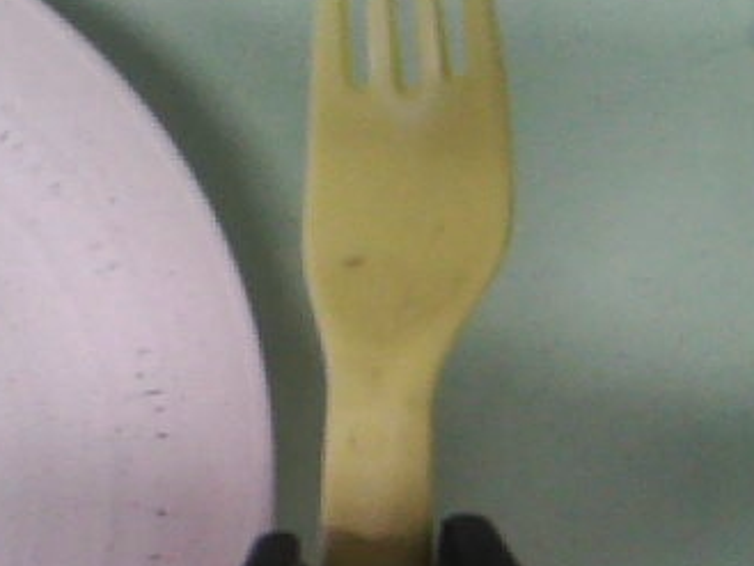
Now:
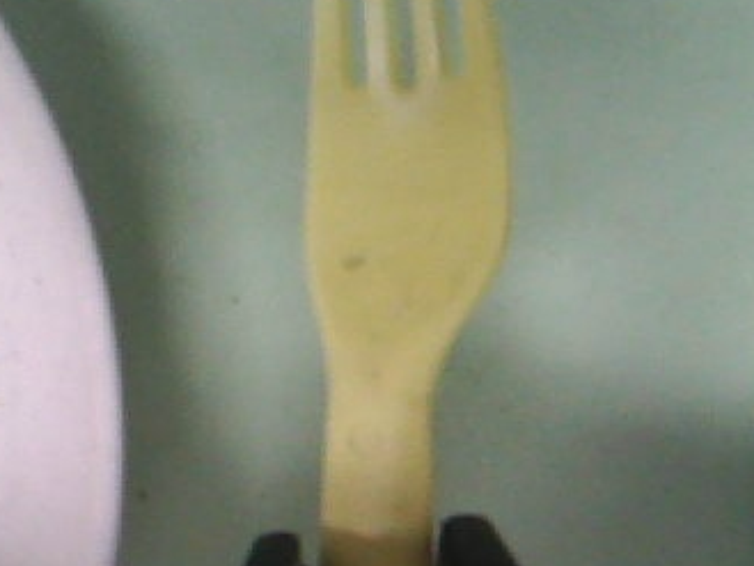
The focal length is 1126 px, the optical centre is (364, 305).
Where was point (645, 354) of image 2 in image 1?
[660, 378]
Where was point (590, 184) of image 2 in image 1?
[611, 247]
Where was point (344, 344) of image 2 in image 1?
moved
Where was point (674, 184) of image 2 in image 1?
[678, 245]
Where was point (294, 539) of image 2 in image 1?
on the gripper
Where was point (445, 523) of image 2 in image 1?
on the gripper
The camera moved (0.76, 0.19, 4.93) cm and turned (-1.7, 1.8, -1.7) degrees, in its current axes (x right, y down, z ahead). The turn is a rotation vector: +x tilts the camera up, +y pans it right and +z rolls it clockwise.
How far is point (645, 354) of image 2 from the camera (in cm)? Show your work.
In image 1: (660, 378)
Lens distortion: small
Without the rotation = (660, 378) rotated by (1.7, -1.8, 1.7) degrees = (620, 352)
Shift in x = 620 - 645 = -25 px
Pixels from centre = 620 - 364 = 256 px
Depth = (focal length * move right - pixels from centre * move ahead) / shift = (1126 * 0.76 - 256 * 4.93) / (-25) = (855.76 - 1262.08) / (-25) = -406.32 / (-25) = 16.3 cm
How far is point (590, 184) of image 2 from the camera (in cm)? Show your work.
In image 1: (611, 247)
Lens distortion: small
Without the rotation = (611, 247) rotated by (1.7, -1.8, 1.7) degrees = (577, 221)
Shift in y = 221 - 184 = 37 px
Pixels from centre = 221 - 305 = -84 px
Depth = (focal length * move down - pixels from centre * move ahead) / shift = (1126 * 0.19 - (-84) * 4.93) / 37 = (213.94 - (-414.12)) / 37 = 628.06 / 37 = 17.0 cm
